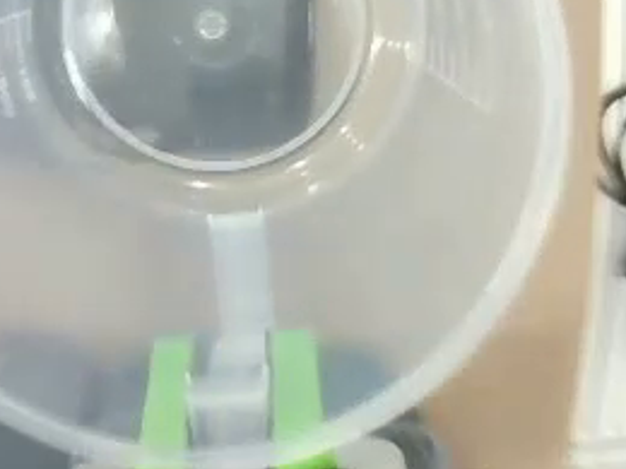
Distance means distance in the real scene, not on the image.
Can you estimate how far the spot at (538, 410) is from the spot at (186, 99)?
56.3 centimeters
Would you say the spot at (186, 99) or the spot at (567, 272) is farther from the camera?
The spot at (567, 272)
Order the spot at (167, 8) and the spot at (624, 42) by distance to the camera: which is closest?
The spot at (167, 8)
